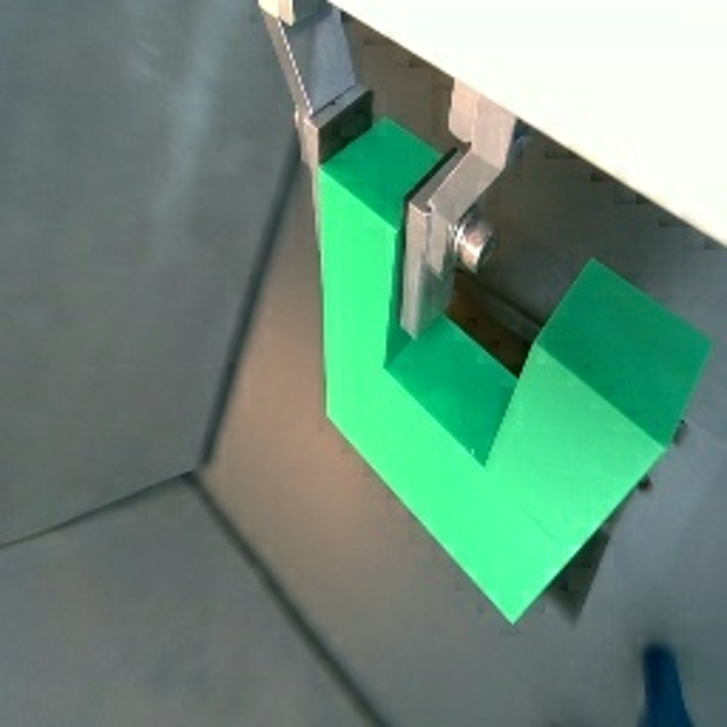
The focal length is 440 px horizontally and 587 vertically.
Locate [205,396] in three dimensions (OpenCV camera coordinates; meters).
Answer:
(-0.123, 0.021, 0.365)

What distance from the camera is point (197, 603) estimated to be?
346 mm

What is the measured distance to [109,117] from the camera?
11.72 inches

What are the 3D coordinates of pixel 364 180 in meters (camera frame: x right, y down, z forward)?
(0.003, -0.040, 0.130)

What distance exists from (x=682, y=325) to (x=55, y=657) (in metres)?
0.420

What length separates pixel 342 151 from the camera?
0.136m

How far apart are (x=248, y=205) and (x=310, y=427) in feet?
0.432

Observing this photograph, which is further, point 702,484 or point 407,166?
point 702,484

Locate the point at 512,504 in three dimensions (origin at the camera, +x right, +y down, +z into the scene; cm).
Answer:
(4.8, 3.2, 13.4)

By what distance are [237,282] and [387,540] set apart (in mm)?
183

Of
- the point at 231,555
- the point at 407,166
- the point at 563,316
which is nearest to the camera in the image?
the point at 563,316

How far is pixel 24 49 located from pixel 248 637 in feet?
1.101

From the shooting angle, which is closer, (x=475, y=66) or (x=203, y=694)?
(x=475, y=66)

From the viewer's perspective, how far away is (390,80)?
0.289 meters

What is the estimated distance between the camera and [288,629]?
1.096ft

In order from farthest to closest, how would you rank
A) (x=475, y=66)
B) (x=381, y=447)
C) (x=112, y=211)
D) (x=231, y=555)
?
1. (x=231, y=555)
2. (x=112, y=211)
3. (x=381, y=447)
4. (x=475, y=66)

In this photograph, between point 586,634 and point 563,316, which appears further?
point 586,634

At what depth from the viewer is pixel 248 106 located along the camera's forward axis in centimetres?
30.9

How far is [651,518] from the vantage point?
223mm

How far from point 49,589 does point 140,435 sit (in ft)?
0.383

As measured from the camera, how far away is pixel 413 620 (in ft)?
0.959

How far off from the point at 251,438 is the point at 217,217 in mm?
133

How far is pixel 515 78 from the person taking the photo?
0.070 meters
